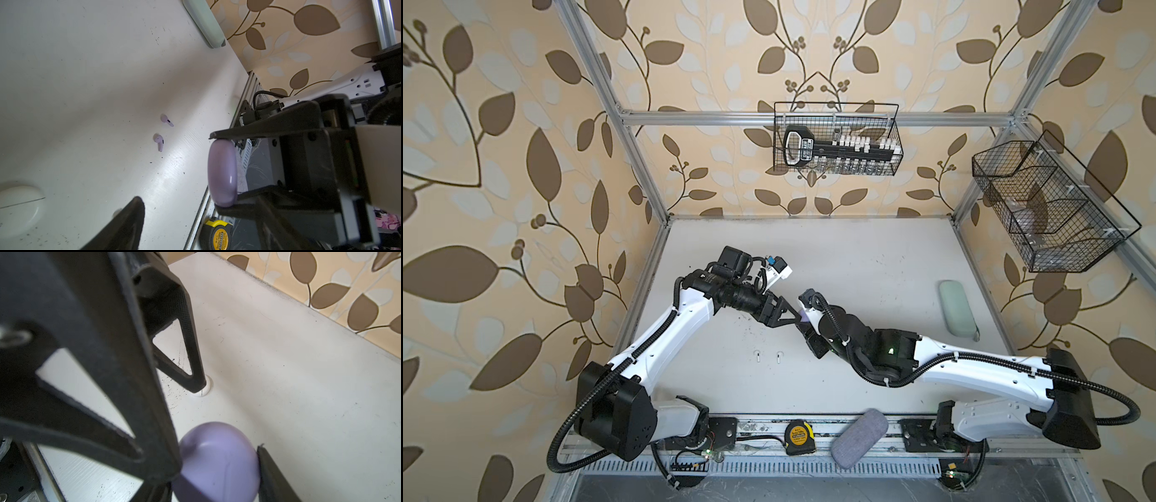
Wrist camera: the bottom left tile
| the point at (x=145, y=475) depth (from camera) | 6.7 cm |
| the point at (x=311, y=445) depth (from camera) | 28.7 cm |
| the point at (x=378, y=304) depth (from camera) | 37.5 cm |
| the point at (x=311, y=408) depth (from camera) | 32.1 cm |
| the point at (x=319, y=269) depth (from camera) | 42.3 cm |
